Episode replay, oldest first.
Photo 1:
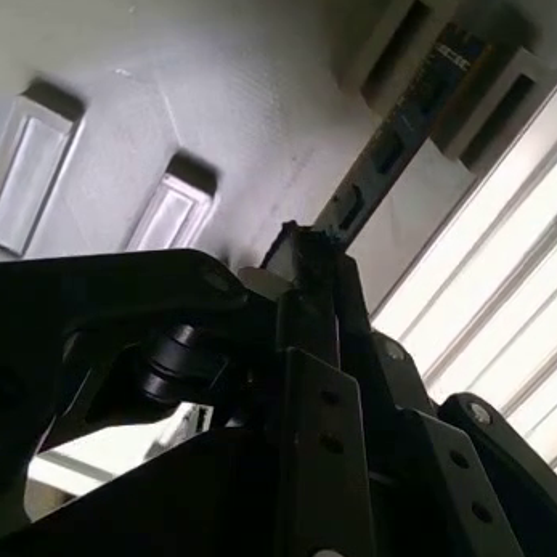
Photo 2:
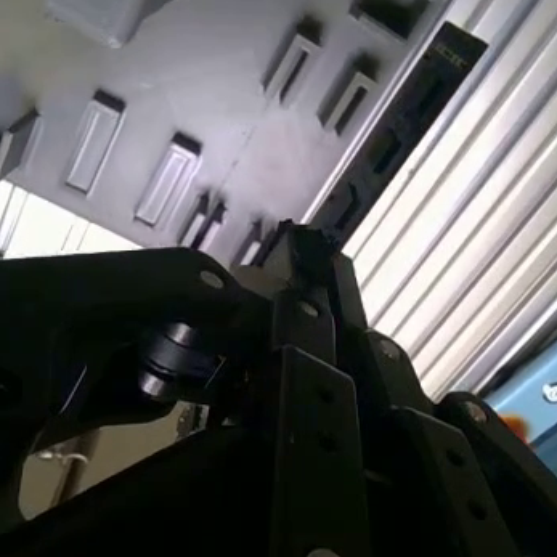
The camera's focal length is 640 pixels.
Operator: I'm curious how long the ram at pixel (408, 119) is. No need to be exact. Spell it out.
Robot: fifty-five millimetres
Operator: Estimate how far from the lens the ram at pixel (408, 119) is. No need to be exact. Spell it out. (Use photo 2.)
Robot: one hundred forty-five millimetres
